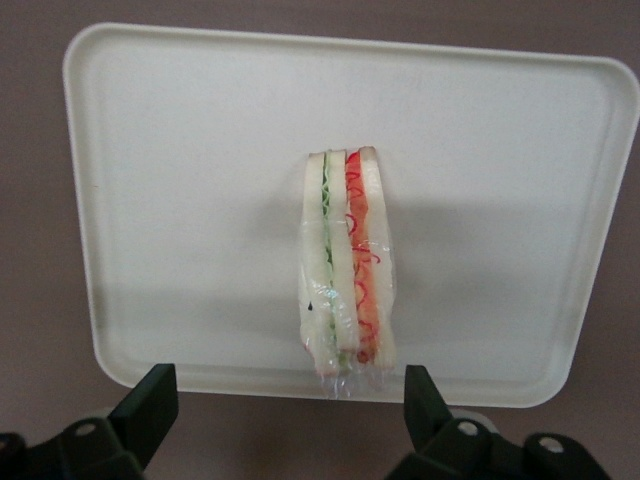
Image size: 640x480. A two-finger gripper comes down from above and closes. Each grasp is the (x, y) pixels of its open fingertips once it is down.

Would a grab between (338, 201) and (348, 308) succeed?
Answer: No

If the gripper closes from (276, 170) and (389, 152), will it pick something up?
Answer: No

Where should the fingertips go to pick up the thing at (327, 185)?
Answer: [[281, 265], [407, 260]]

